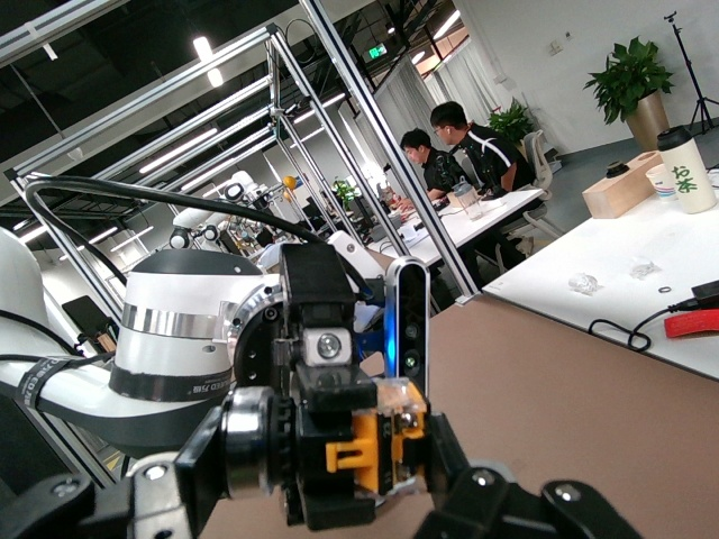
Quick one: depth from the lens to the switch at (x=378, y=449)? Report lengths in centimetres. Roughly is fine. ~13 centimetres
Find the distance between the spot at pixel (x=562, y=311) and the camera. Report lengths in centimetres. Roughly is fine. ~98 centimetres
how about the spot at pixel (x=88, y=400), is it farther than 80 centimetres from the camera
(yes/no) no
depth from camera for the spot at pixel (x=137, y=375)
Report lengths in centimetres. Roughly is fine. ~33 centimetres
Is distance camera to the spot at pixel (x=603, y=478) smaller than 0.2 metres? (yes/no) no
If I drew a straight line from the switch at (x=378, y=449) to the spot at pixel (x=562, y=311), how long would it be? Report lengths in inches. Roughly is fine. ~38 inches
